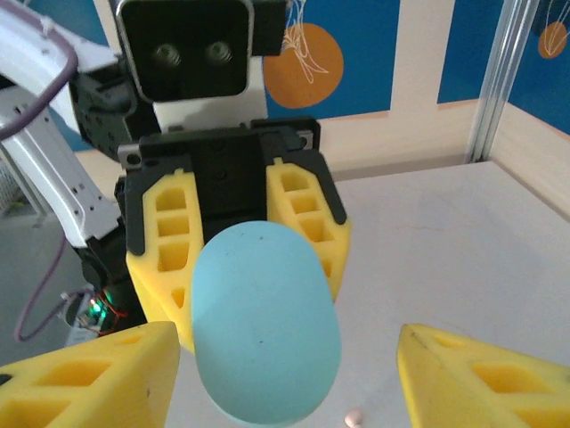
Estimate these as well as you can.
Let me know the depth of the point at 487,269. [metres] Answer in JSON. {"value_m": 0.553}
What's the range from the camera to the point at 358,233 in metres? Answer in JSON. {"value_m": 0.648}
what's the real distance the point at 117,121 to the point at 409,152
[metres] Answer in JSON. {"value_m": 0.742}
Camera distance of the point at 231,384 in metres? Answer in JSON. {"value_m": 0.085}
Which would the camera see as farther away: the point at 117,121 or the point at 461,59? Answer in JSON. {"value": "point at 461,59"}
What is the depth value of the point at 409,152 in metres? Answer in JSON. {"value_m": 0.843}
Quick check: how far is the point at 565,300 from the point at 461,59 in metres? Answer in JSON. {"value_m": 0.498}
